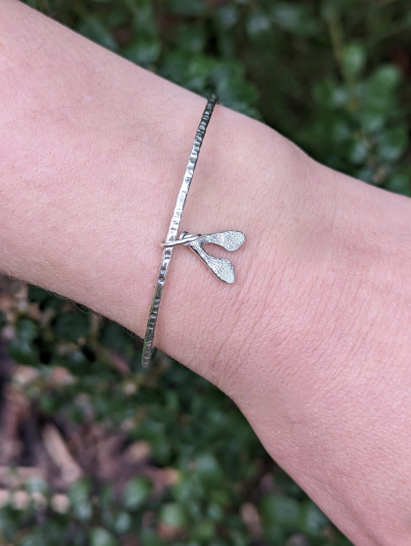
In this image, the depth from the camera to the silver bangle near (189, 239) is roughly 141 millimeters.
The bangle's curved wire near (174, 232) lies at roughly 141 millimeters from the camera.
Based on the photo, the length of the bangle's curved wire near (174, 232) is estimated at 63 millimeters.
